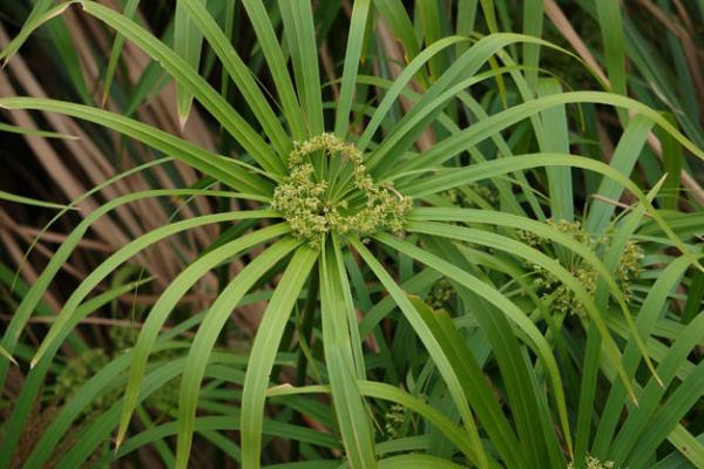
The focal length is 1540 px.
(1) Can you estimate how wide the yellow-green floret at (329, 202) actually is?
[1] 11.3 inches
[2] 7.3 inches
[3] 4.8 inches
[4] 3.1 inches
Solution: 4
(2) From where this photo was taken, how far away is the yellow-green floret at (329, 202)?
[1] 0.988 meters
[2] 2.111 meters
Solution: 1
